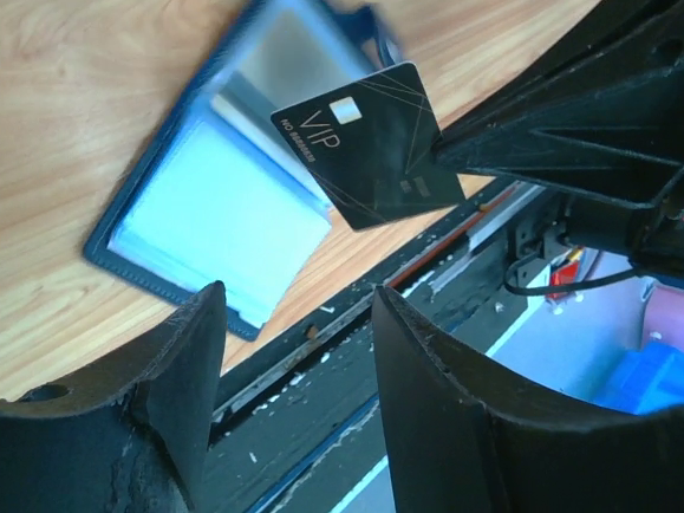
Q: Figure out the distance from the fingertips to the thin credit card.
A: Around 72 millimetres.
